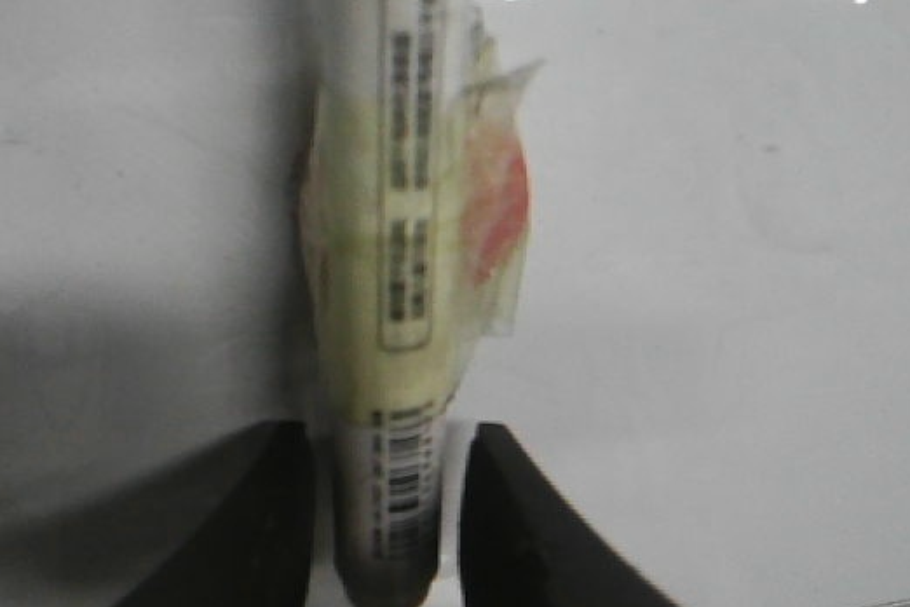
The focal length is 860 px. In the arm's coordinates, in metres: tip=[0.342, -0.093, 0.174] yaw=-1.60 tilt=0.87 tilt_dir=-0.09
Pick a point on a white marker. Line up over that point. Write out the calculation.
White marker: at (400, 206)
Spot straight below the gripper: (388, 485)
Offset right in the picture ≈ -0.004 m
Offset up in the picture ≈ 0.016 m
Picture right, in the arm's axes = (cos(yaw), sin(yaw)) = (cos(-1.60), sin(-1.60)) = (-0.029, -1.000)
Picture up, in the arm's axes = (-sin(yaw), cos(yaw)) = (1.000, -0.029)
Move = offset right × picture right + offset up × picture up = -0.004 × (-0.029, -1.000) + 0.016 × (1.000, -0.029) = (0.016, 0.004) m
New position = tip + move = (0.342, -0.093) + (0.016, 0.004) = (0.358, -0.089) m
Distance to move = √(0.016² + 0.004²) = 0.016 m
Lined up before moving (within 0.02 m)? 0.016 < 0.02, so yes
